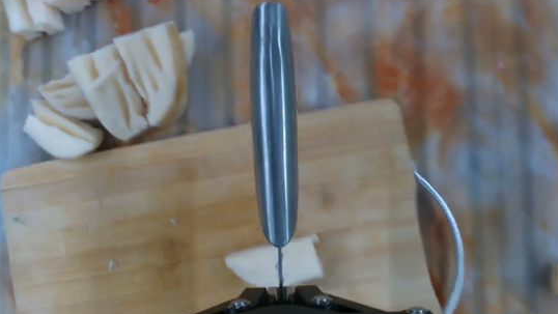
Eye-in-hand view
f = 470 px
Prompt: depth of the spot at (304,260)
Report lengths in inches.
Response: 13.5 in

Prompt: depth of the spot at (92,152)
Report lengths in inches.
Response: 15.6 in

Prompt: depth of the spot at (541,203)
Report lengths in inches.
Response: 14.6 in

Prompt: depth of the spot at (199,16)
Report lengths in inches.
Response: 16.1 in

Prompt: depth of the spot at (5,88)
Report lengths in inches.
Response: 16.6 in

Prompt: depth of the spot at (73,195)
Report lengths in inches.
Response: 15.3 in

